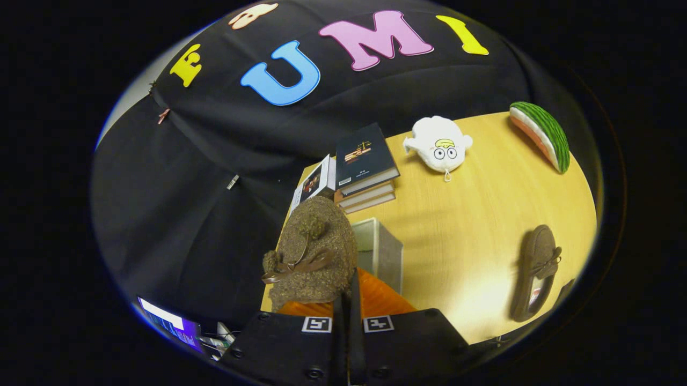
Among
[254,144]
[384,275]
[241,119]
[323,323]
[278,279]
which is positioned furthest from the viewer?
[254,144]

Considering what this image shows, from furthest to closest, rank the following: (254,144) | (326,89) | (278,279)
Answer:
1. (254,144)
2. (326,89)
3. (278,279)

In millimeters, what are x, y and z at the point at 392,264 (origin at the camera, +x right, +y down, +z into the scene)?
(81, 136, 300)

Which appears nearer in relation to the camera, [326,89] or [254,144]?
[326,89]

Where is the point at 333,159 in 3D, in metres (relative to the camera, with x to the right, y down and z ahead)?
(-0.054, -0.160, 0.593)

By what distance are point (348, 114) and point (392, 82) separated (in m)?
0.250

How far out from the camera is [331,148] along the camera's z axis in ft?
2.736

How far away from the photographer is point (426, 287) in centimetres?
30.4

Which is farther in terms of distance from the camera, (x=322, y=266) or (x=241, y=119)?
(x=241, y=119)

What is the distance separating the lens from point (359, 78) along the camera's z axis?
525 mm

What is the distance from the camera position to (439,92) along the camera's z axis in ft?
1.699

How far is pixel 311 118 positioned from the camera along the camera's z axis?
69.7 cm

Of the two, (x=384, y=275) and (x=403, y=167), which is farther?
(x=403, y=167)

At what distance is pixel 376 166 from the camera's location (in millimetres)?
424

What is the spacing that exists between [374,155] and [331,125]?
0.392 metres

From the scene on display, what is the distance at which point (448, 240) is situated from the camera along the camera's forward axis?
34.0cm

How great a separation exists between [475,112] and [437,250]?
725 mm

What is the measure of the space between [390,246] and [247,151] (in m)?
0.952

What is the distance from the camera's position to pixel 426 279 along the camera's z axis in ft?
1.034

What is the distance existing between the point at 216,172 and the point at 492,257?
1.354m

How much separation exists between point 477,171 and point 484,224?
0.568ft

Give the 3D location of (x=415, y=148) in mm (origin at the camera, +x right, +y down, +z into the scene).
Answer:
(183, -161, 441)

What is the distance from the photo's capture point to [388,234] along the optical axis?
304mm
